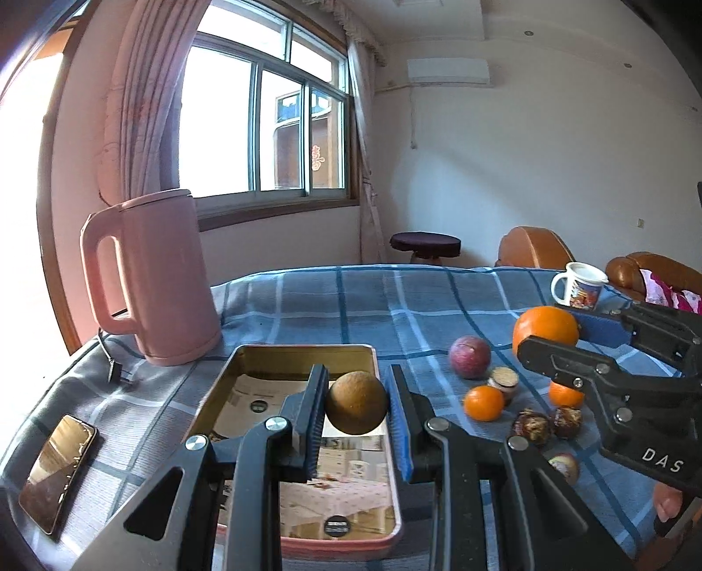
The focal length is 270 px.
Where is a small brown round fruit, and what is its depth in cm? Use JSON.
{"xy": [356, 399], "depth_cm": 9.7}
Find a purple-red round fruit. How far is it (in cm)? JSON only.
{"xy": [469, 353], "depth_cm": 26.9}
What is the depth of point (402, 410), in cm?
8.6
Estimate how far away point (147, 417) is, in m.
0.206
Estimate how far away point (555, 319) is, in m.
0.110
